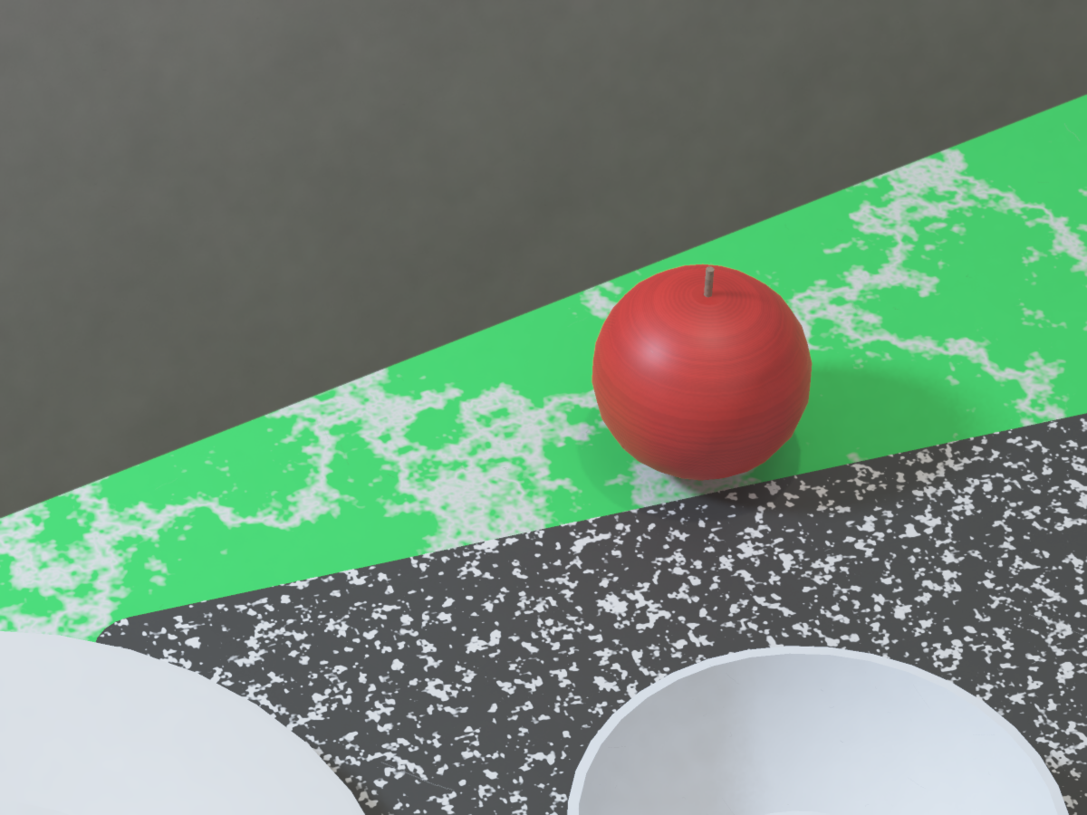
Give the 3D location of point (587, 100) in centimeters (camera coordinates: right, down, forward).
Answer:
(2.1, -14.4, 165.6)

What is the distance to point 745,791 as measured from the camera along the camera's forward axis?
100.5cm

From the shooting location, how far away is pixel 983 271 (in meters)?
1.200

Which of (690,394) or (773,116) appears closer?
(690,394)

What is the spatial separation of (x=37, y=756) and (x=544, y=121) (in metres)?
0.697

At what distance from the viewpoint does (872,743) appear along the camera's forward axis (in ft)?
3.302

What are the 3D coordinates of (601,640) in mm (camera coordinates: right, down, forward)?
(18, 70, 1061)

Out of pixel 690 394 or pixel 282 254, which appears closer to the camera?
pixel 690 394

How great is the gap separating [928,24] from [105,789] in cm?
87.7

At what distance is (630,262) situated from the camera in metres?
1.742

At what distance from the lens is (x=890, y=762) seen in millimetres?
1005

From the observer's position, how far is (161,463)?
1116 mm

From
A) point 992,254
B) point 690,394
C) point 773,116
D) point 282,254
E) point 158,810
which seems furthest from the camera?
point 773,116

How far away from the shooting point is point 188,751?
100.4 centimetres

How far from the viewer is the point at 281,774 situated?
0.995 meters

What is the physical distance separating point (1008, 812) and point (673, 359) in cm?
18.1

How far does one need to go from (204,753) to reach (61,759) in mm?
41

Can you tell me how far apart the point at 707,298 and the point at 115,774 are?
0.235 metres

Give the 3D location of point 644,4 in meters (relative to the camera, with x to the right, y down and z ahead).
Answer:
(0.047, -0.187, 1.639)

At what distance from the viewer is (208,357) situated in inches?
63.61

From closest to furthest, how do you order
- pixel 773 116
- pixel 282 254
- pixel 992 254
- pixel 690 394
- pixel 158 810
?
pixel 158 810
pixel 690 394
pixel 992 254
pixel 282 254
pixel 773 116

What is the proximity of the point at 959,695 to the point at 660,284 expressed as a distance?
17.4 cm

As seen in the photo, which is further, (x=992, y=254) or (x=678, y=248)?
(x=678, y=248)
